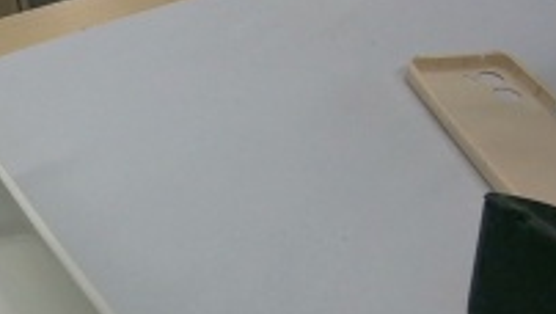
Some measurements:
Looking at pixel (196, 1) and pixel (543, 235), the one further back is pixel (196, 1).
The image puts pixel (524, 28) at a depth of 52.3 cm.
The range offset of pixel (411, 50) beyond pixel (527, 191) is 12.0 cm.
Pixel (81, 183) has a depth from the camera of 31.0 cm.
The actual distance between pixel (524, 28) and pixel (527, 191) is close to 21.7 cm.
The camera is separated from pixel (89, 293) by 14.2 cm.
